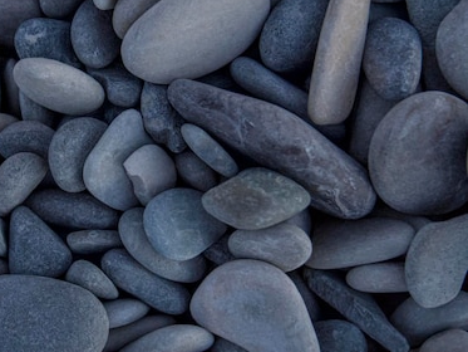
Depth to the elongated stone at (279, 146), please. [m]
0.443
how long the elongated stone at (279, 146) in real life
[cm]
8.9
